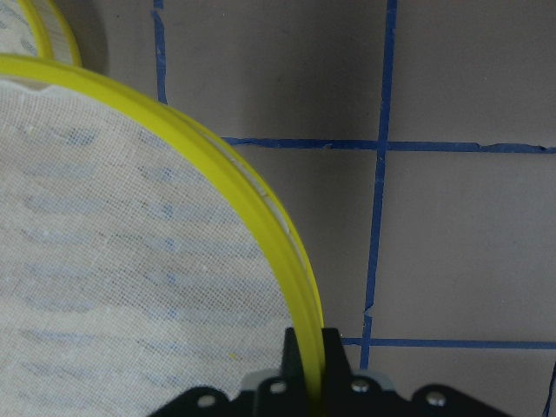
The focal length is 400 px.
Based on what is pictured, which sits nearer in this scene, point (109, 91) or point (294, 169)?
point (109, 91)

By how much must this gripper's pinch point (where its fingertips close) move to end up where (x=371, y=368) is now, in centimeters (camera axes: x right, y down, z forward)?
(10.2, 14.2, 34.2)

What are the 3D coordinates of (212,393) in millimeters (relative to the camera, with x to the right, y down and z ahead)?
(-18, 49, 107)

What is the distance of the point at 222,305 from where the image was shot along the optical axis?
0.517 feet

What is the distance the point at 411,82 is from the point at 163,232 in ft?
1.16

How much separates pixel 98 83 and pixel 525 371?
574 millimetres

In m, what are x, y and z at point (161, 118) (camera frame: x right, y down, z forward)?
(-0.035, -0.027, 0.120)

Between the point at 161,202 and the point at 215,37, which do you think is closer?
the point at 161,202

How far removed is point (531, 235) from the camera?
0.46 meters

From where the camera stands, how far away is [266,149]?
1.451ft

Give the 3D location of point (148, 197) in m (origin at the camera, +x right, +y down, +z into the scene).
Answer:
(-0.050, -0.004, 0.154)

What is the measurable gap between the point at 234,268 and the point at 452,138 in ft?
1.18

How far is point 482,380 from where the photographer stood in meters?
0.50

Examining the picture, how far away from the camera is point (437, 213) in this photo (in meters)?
0.46

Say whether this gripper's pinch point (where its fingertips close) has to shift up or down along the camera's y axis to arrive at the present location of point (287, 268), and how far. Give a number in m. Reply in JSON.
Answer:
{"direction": "up", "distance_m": 0.039}

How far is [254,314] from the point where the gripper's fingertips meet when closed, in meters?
0.03

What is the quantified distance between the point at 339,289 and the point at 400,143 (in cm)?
18.2

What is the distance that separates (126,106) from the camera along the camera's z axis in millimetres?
120

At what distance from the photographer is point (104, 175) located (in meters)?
0.15

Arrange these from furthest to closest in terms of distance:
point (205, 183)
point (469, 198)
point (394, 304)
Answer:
point (394, 304)
point (469, 198)
point (205, 183)

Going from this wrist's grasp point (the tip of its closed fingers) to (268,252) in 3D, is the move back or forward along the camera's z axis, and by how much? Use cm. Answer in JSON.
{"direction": "back", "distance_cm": 3.8}

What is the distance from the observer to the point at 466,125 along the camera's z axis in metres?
0.43

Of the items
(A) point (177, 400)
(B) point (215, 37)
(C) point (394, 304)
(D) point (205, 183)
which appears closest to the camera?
(A) point (177, 400)

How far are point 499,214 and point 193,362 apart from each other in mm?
408

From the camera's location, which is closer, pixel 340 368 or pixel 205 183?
pixel 340 368

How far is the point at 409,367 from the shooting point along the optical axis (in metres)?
0.50
